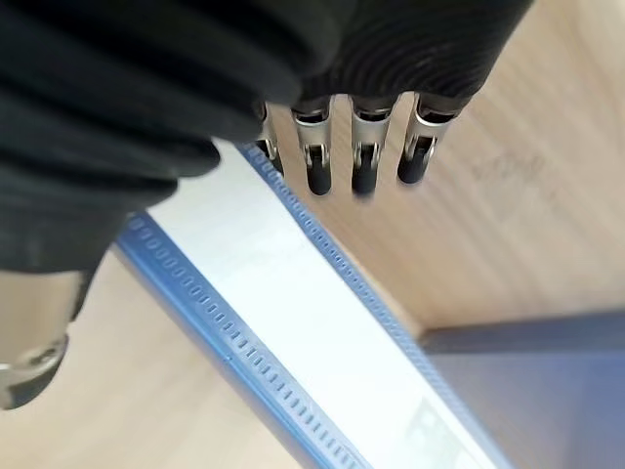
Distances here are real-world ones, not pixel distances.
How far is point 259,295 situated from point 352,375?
4.8 centimetres

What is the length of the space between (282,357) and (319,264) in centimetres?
3.7

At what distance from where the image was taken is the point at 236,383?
0.103 meters

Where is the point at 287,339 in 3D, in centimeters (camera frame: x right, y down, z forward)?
(-0.3, 3.1, 10.6)

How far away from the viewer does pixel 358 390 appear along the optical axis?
0.117 metres

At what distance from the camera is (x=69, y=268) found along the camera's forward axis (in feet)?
0.205

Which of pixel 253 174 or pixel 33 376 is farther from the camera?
pixel 253 174

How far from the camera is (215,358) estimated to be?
0.100 meters

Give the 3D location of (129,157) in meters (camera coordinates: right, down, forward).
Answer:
(-0.029, -0.016, 0.054)

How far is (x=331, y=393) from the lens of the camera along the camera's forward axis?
111 millimetres

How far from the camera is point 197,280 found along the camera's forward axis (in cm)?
10.1

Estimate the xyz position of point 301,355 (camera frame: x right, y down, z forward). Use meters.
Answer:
(0.001, 0.037, 0.107)

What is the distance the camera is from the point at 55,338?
0.075 metres

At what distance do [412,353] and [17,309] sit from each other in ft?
0.445

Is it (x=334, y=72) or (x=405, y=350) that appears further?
(x=405, y=350)

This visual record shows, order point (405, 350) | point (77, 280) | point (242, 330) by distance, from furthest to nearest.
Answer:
point (405, 350) > point (242, 330) > point (77, 280)

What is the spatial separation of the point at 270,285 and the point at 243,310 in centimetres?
1.2

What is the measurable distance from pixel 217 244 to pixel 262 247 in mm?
16

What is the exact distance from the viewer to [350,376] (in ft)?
0.383

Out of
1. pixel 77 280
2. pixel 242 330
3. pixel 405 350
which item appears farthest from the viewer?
pixel 405 350

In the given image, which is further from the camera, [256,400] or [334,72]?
[256,400]

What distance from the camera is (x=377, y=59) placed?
0.065 m

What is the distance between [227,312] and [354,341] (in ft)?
0.172
